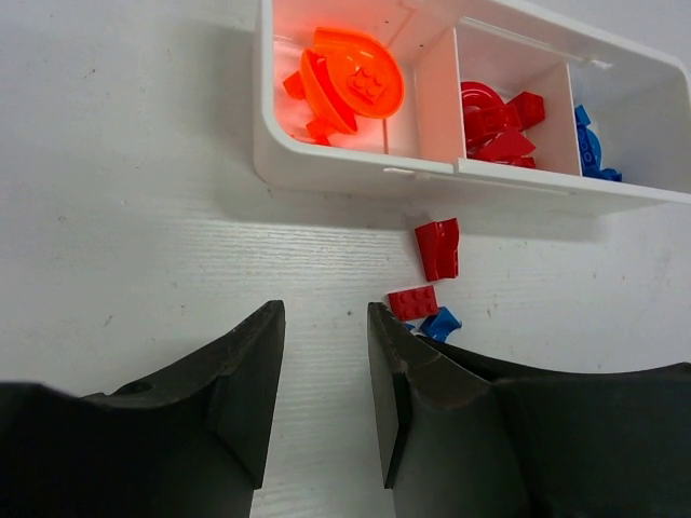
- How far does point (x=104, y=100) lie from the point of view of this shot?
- 18.4 cm from the camera.
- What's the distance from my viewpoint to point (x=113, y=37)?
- Close to 19.0 cm.
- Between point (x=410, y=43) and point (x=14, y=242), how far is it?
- It's about 21.1 cm.
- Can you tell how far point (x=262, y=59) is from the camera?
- Maybe 15.3 cm.
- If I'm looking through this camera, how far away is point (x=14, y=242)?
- About 16.4 cm.
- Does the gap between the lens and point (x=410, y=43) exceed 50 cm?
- no
